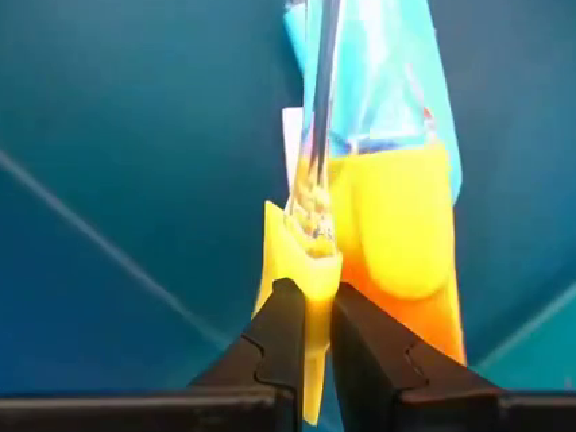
### Tell me if the spot at (540, 323) is nearer to the camera than 40 centimetres. Answer yes or no.
Yes

### For my depth test, please say which of the spot at (389, 96) and the spot at (262, 240) is the farther object.
The spot at (262, 240) is the more distant one.

### distance camera the spot at (31, 201)
[centimetres]
About 11.5 centimetres from the camera.

